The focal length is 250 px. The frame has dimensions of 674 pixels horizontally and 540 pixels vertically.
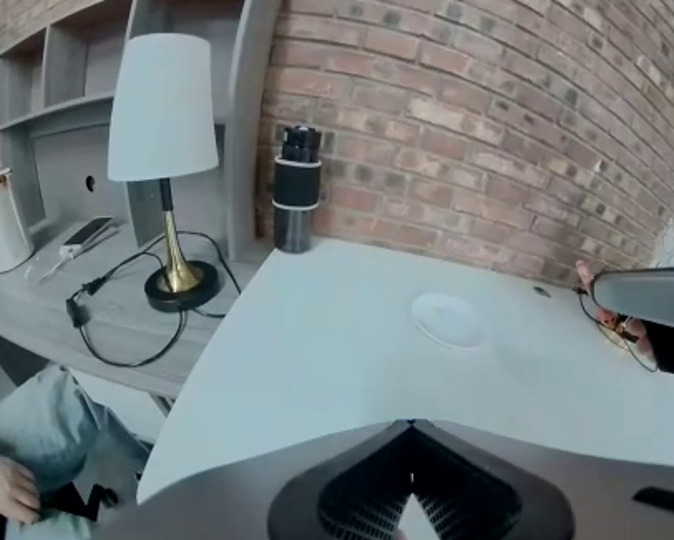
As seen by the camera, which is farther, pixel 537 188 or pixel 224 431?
pixel 537 188

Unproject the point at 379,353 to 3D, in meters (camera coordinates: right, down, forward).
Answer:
(0.056, 0.116, 0.335)

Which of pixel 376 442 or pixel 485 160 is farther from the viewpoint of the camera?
pixel 485 160

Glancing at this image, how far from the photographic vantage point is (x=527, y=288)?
0.569 meters

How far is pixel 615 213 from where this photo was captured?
465 millimetres

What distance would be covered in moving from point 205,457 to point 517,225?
0.767 metres

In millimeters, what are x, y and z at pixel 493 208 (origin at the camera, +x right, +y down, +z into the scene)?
(385, -168, 547)

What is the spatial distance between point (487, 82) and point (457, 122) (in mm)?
114

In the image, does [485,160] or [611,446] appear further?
[485,160]

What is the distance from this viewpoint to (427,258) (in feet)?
2.058

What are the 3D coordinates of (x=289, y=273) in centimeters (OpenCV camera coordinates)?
(-9.1, 0.6, 49.4)

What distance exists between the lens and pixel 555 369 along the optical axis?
30.7cm

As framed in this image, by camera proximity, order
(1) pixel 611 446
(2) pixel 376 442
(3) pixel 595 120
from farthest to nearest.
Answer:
(3) pixel 595 120 → (1) pixel 611 446 → (2) pixel 376 442

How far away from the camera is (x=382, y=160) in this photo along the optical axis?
54.5cm

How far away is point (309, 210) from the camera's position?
1.696ft

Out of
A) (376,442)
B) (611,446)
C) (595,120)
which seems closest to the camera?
(376,442)

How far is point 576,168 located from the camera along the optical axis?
0.448 meters

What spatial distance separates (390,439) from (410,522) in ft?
0.576

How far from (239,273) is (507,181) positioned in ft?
2.099

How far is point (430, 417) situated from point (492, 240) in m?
0.529

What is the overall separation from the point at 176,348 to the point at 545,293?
33.73 inches

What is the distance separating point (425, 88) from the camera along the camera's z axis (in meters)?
0.455

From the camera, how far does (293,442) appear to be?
22.2 cm
